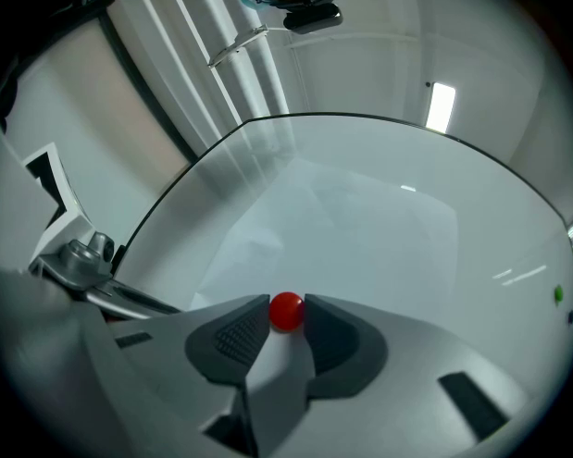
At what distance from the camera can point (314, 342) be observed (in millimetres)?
92

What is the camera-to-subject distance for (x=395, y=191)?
0.420 feet

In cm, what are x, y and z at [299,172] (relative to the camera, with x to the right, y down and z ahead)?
(1.8, -7.8, 18.3)

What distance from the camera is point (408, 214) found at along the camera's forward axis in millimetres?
111

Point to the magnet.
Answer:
(285, 310)

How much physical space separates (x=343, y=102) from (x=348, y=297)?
1671 mm

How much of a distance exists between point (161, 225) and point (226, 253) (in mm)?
206

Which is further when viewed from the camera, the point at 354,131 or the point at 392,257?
the point at 354,131

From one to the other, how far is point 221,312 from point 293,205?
0.121 m

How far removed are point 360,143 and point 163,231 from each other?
379mm

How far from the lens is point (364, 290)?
0.307 ft

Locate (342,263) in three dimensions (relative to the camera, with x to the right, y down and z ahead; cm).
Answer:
(4.6, 2.8, 10.9)

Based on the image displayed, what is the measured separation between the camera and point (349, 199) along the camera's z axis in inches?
5.46

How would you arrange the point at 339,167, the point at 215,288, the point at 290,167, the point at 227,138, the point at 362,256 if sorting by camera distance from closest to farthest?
1. the point at 362,256
2. the point at 215,288
3. the point at 339,167
4. the point at 290,167
5. the point at 227,138

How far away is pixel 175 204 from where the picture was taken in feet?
0.818

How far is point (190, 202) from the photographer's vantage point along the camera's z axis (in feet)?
0.757

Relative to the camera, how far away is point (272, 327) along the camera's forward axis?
108mm

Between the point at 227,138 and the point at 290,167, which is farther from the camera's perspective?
the point at 227,138
